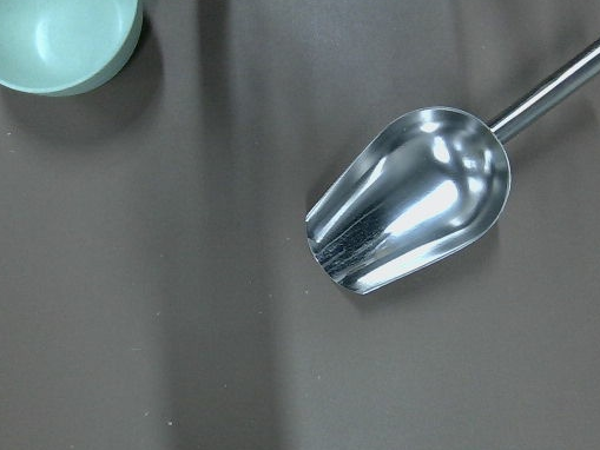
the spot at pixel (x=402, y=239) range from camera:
379 mm
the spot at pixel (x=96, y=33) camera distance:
430 mm
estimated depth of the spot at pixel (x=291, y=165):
416 mm
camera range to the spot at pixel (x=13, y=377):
418 mm
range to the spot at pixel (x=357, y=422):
395 mm
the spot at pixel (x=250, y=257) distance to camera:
412 mm
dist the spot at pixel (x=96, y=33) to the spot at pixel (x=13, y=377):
276 mm
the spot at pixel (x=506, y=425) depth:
387 mm
